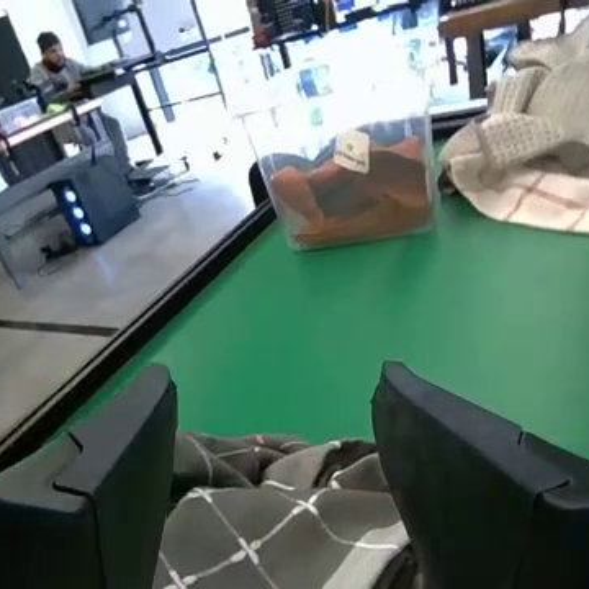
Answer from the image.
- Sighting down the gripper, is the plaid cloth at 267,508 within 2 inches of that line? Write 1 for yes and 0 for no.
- 0
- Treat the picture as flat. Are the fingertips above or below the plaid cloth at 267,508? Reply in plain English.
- The fingertips appear above the plaid cloth at 267,508 in the picture.
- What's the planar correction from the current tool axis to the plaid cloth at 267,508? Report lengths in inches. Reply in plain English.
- Move the gripper 0.3 inches right and 4.0 inches down.
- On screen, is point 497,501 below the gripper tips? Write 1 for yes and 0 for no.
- 1.
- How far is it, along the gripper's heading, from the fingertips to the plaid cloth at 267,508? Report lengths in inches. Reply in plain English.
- Approximately 3.2 inches.
